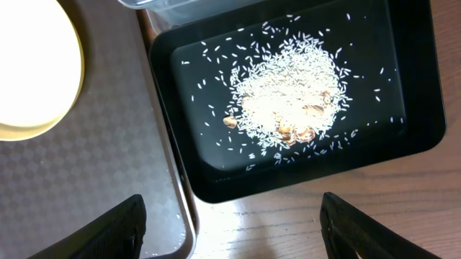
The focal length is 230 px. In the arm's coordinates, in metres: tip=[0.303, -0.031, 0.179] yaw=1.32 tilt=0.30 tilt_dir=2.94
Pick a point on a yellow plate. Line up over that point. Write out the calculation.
Yellow plate: pixel (42, 68)
Spot straight below the gripper: (231, 137)
Offset right in the picture ≈ -0.222 m
Offset up in the picture ≈ 0.081 m
Picture right, in the arm's axes = (cos(yaw), sin(yaw)) = (cos(1.32), sin(1.32)) = (0.248, 0.969)
Picture up, in the arm's axes = (-sin(yaw), cos(yaw)) = (-0.969, 0.248)
Move = offset right * picture right + offset up * picture up = -0.222 * (0.248, 0.969) + 0.081 * (-0.969, 0.248) = (-0.134, -0.195) m
Goal = tip + move = (0.303, -0.031) + (-0.134, -0.195) = (0.169, -0.226) m
Length of the move = sqrt((-0.134)^2 + (-0.195)^2) = 0.237 m
Lined up to begin with (within 0.02 m)? 0.237 >= 0.02, so no
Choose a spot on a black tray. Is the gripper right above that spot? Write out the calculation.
Black tray: pixel (387, 31)
Spot straight below the gripper: (231, 137)
Offset right in the picture ≈ 0.173 m
Offset up in the picture ≈ 0.122 m
Picture right, in the arm's axes = (cos(yaw), sin(yaw)) = (cos(1.32), sin(1.32)) = (0.248, 0.969)
Picture up, in the arm's axes = (-sin(yaw), cos(yaw)) = (-0.969, 0.248)
Move = offset right * picture right + offset up * picture up = 0.173 * (0.248, 0.969) + 0.122 * (-0.969, 0.248) = (-0.075, 0.198) m
Goal = tip + move = (0.303, -0.031) + (-0.075, 0.198) = (0.228, 0.167) m
Length of the move = sqrt((-0.075)^2 + 0.198^2) = 0.212 m
Lined up (within 0.02 m)? 0.212 >= 0.02, so no
